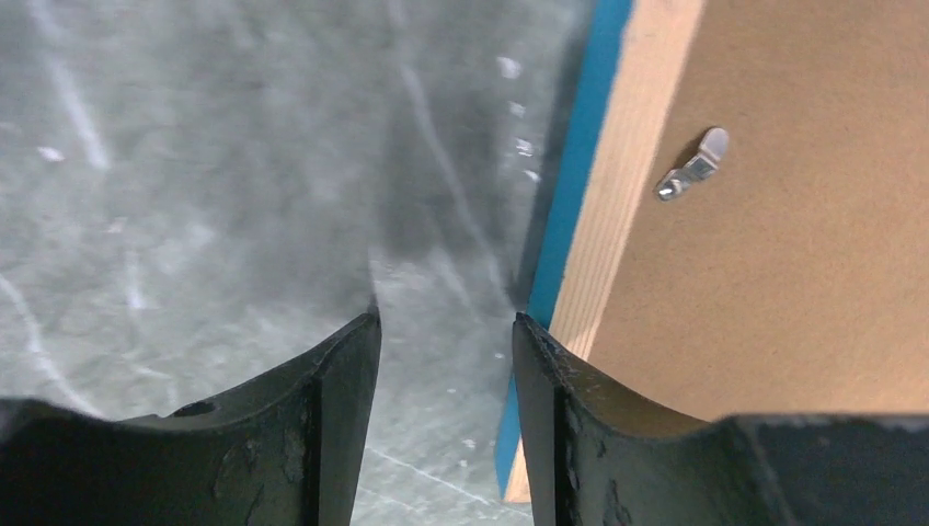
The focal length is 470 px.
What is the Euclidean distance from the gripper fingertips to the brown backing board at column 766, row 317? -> approximately 11.6 cm
